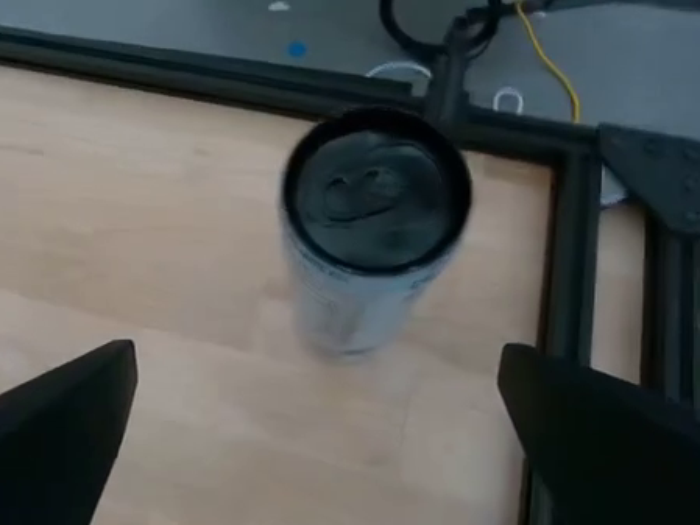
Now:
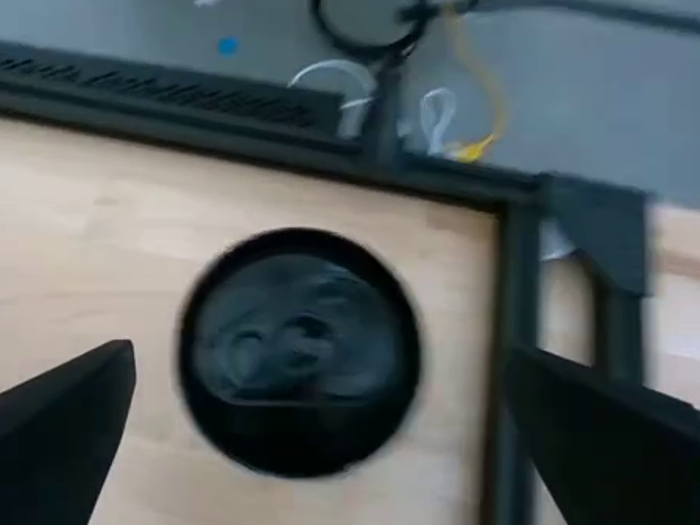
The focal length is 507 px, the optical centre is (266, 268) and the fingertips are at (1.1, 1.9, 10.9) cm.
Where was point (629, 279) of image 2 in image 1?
[683, 221]
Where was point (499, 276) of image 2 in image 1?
[552, 220]
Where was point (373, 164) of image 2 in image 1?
[437, 119]
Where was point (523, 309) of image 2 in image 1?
[576, 250]
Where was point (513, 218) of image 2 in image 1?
[569, 169]
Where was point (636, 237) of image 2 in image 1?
[691, 183]
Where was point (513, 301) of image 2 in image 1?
[565, 241]
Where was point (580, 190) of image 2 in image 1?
[636, 141]
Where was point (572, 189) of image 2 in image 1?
[628, 139]
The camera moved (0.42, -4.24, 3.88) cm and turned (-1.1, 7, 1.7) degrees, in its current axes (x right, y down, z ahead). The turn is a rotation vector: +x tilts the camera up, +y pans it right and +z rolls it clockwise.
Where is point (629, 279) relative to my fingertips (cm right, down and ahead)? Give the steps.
Same point in image 1: (683, 221)
Lens distortion: small
Without the rotation = (683, 221) rotated by (1.1, -7, -1.7) degrees = (587, 205)
Parallax in y = 205 - 279 = -74 px
Pixels from centre = 205 - 268 = -63 px
Depth = (focal length × move down - pixels from centre × move ahead) / parallax = (507 × (-4.24) - (-63) × 3.88) / (-74) = (-2149.68 - (-244.44)) / (-74) = -1905.24 / (-74) = 25.7 cm
Right of the camera ≈ 18.6 cm
Down from the camera ≈ 0.6 cm
From the fingertips = (right, down, depth) - fingertips = (18.6, 0.6, 25.7) - (1.1, 1.9, 10.9) = (17.5, -1.3, 14.8) cm
Would closing now pinch that exact spot? no
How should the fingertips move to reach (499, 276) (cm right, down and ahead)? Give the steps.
Same point in image 1: (552, 220)
Lens distortion: small
Without the rotation = (552, 220) rotated by (1.1, -7, -1.7) degrees = (474, 206)
Parallax in y = 206 - 276 = -70 px
Pixels from centre = 206 - 268 = -62 px
Depth = (focal length × move down - pixels from centre × move ahead) / parallax = (507 × (-4.24) - (-62) × 3.88) / (-70) = (-2149.68 - (-240.56)) / (-70) = -1909.12 / (-70) = 27.3 cm
Right of the camera = (x - centre x) × depth / focal length = (499 - 266) × 27.3 / 507 = 12.5 cm
Down from the camera = (y - centre y) × depth / focal length = (276 - 268) × 27.3 / 507 = 0.4 cm
From the fingertips = (right, down, depth) - fingertips = (12.5, 0.4, 27.3) - (1.1, 1.9, 10.9) = (11.4, -1.5, 16.4) cm
Would closing now pinch that exact spot? no
